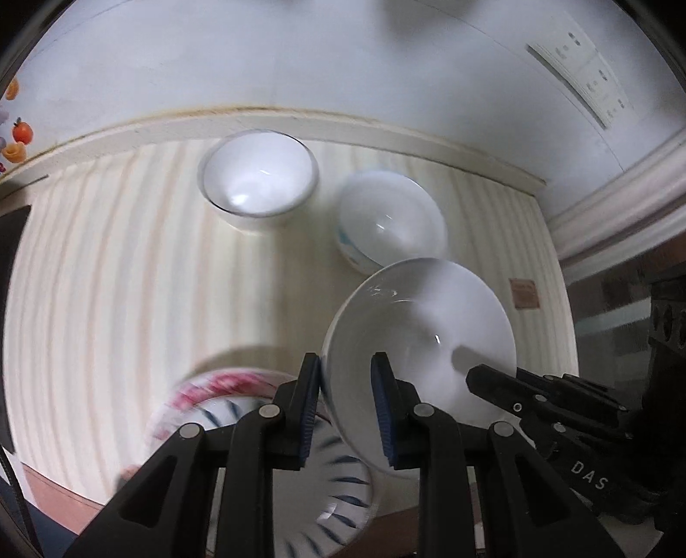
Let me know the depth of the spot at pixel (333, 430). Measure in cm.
20 cm

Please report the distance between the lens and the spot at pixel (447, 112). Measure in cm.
30 cm

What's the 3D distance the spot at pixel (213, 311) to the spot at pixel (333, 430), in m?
0.15 m

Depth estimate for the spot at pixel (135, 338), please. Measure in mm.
200 mm

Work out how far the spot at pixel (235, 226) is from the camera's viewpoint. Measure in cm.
25 cm

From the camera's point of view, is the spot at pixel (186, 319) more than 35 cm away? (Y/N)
N

